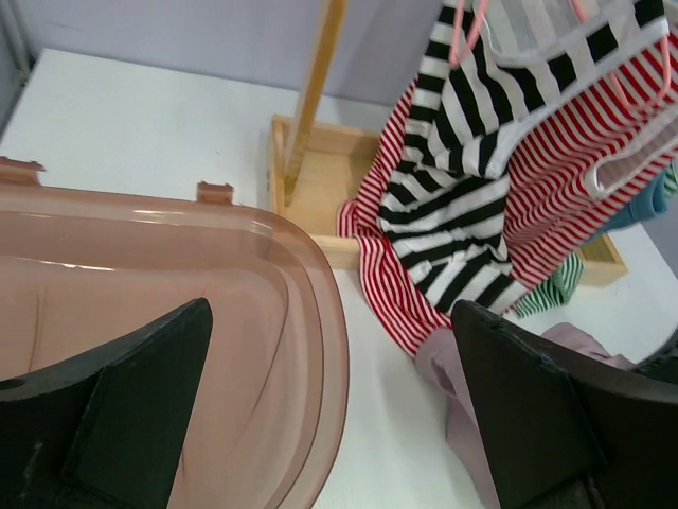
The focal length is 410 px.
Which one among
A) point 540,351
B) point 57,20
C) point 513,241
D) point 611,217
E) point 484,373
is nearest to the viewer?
point 540,351

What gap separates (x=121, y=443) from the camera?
87 mm

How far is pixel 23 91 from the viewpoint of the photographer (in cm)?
58.1

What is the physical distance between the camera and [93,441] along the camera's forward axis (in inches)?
3.04

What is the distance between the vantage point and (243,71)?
2.348ft

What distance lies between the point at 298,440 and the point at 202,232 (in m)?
0.228

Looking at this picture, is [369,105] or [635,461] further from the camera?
[369,105]

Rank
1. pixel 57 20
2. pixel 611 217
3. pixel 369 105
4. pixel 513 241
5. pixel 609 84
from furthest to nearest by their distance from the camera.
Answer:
1. pixel 369 105
2. pixel 57 20
3. pixel 513 241
4. pixel 611 217
5. pixel 609 84

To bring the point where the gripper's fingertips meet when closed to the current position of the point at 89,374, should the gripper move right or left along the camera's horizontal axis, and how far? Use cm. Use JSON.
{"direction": "left", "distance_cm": 4.7}

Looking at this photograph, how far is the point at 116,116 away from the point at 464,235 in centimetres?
52.8

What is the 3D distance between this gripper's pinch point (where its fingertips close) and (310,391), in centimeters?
24.8

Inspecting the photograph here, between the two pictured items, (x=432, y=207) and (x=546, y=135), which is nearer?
(x=546, y=135)

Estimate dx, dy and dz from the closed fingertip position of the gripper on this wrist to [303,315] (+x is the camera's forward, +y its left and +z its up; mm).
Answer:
(269, 36, -38)

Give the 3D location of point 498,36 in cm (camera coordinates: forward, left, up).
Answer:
(43.9, -17.0, 23.8)

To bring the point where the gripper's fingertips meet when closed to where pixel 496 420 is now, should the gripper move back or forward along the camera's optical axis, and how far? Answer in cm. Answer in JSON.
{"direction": "back", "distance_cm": 3.6}

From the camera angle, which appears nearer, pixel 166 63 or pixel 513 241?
pixel 513 241

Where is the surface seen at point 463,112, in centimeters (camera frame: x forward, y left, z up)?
(49.4, -14.8, 17.5)

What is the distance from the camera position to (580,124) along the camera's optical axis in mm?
413

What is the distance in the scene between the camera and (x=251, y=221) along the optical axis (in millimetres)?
440

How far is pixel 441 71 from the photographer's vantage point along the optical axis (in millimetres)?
516

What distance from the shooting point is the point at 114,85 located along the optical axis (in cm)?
63.5

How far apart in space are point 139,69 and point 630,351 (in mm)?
902

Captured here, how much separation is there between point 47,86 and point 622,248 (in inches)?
39.63

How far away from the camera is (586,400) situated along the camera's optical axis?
2.85 inches

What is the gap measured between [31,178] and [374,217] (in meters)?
0.392

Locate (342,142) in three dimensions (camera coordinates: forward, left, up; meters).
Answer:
(0.664, -0.003, 0.186)

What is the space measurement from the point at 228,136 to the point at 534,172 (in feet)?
1.453
